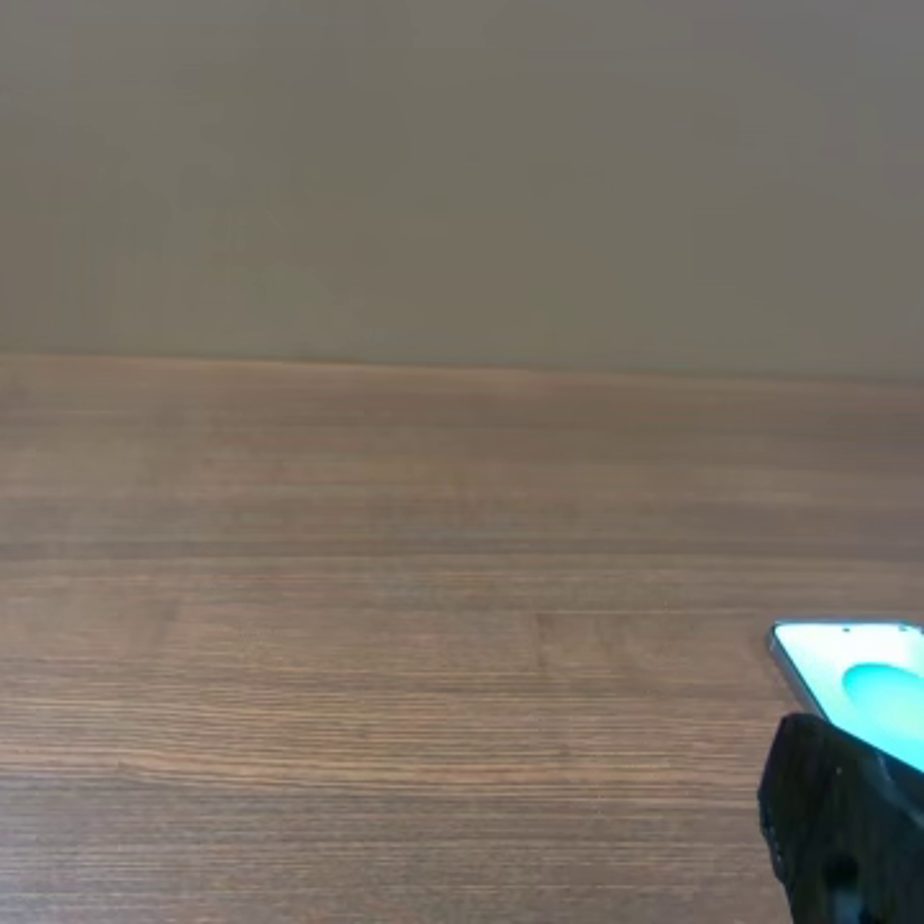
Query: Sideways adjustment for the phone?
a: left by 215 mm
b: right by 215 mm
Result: b
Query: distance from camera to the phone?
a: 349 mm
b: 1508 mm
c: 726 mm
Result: a
